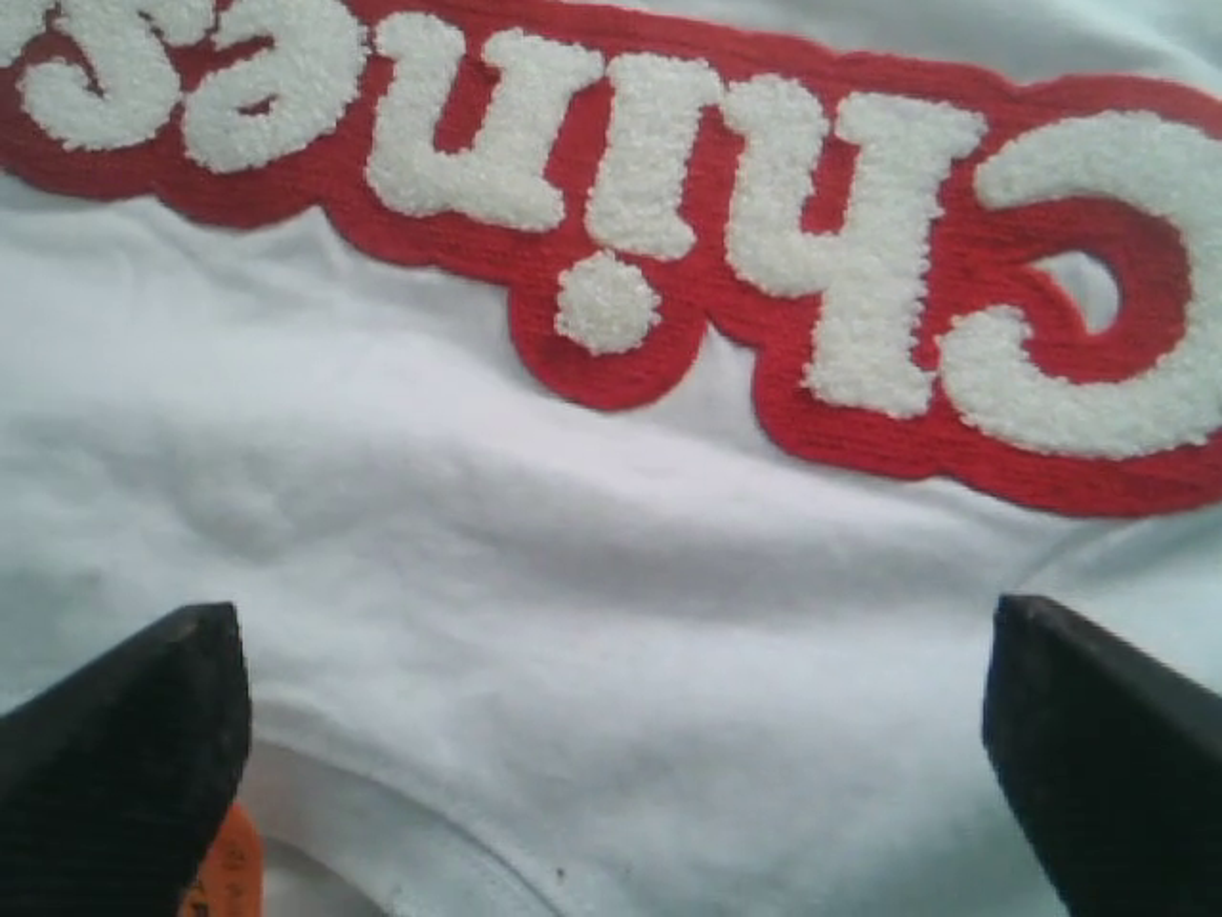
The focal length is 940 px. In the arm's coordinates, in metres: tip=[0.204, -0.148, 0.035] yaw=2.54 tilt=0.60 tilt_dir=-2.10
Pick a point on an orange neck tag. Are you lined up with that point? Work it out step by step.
Orange neck tag: at (228, 868)
Going straight down, the gripper lands at: (627, 661)
Offset right in the picture ≈ -0.061 m
Offset up in the picture ≈ -0.030 m
Picture right, in the arm's axes = (cos(yaw), sin(yaw)) = (cos(2.54), sin(2.54)) = (-0.824, 0.566)
Picture up, in the arm's axes = (-sin(yaw), cos(yaw)) = (-0.566, -0.824)
Move = offset right × picture right + offset up × picture up = -0.061 × (-0.824, 0.566) + (-0.030) × (-0.566, -0.824) = (0.067, -0.010) m
Goal = tip + move = (0.204, -0.148) + (0.067, -0.010) = (0.271, -0.158) m
Length of the move = √(0.067² + (-0.010)²) = 0.068 m
Lined up (within 0.02 m)? 0.068 ≥ 0.02, so no
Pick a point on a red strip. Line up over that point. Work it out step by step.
Red strip: at (673, 316)
Going straight down, the gripper lands at: (627, 661)
Offset right in the picture ≈ 0.009 m
Offset up in the picture ≈ 0.065 m
Picture right, in the arm's axes = (cos(yaw), sin(yaw)) = (cos(2.54), sin(2.54)) = (-0.824, 0.566)
Picture up, in the arm's axes = (-sin(yaw), cos(yaw)) = (-0.566, -0.824)
Move = offset right × picture right + offset up × picture up = 0.009 × (-0.824, 0.566) + 0.065 × (-0.566, -0.824) = (-0.044, -0.048) m
Goal = tip + move = (0.204, -0.148) + (-0.044, -0.048) = (0.160, -0.196) m
Length of the move = √((-0.044)² + (-0.048)²) = 0.065 m
Lined up before the move (within 0.02 m)? 0.065 ≥ 0.02, so no
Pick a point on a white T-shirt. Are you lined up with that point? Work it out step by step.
White T-shirt: at (571, 554)
Going straight down, the gripper lands at: (627, 661)
Offset right in the picture ≈ -0.010 m
Offset up in the picture ≈ 0.018 m
Picture right, in the arm's axes = (cos(yaw), sin(yaw)) = (cos(2.54), sin(2.54)) = (-0.824, 0.566)
Picture up, in the arm's axes = (-sin(yaw), cos(yaw)) = (-0.566, -0.824)
Move = offset right × picture right + offset up × picture up = -0.010 × (-0.824, 0.566) + 0.018 × (-0.566, -0.824) = (-0.002, -0.020) m
Goal = tip + move = (0.204, -0.148) + (-0.002, -0.020) = (0.202, -0.168) m
Length of the move = √((-0.002)² + (-0.020)²) = 0.02010 m
Lined up (within 0.02 m)? 0.02010 ≥ 0.02, so no
